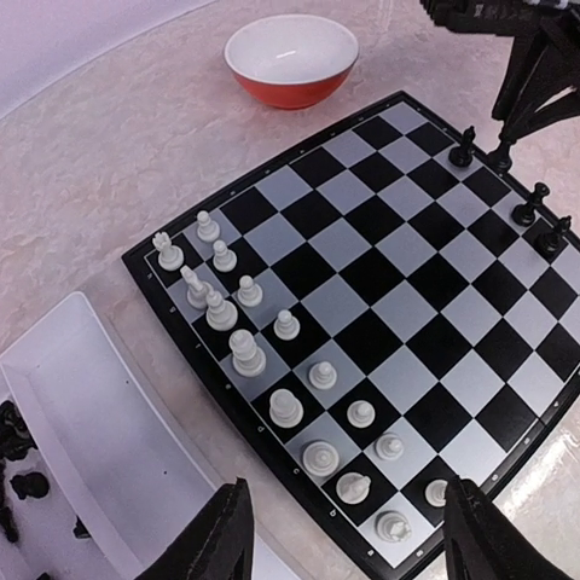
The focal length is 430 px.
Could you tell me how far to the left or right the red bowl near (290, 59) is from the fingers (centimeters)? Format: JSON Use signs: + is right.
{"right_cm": -4.9}

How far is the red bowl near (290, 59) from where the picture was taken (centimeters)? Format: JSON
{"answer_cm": 37.0}

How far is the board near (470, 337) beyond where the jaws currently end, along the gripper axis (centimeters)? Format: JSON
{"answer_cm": 16.2}

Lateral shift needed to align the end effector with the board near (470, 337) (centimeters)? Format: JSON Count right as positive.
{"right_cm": 8.2}

